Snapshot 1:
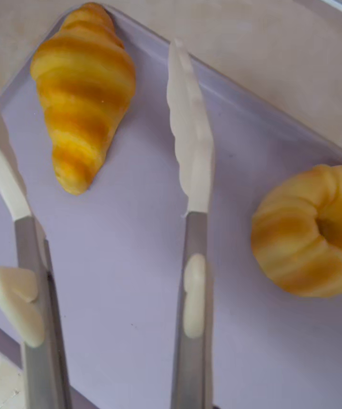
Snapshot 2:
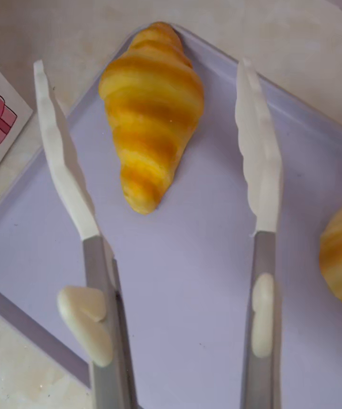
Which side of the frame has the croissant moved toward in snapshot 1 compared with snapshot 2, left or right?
left
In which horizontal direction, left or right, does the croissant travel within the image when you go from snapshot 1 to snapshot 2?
right
